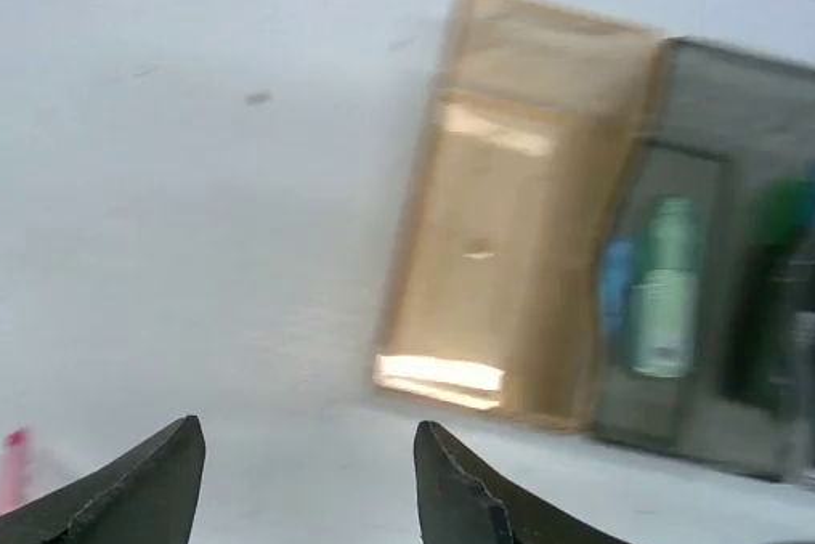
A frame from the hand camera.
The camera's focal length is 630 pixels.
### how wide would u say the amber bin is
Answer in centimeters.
9.0 cm

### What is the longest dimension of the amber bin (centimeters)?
16.9 cm

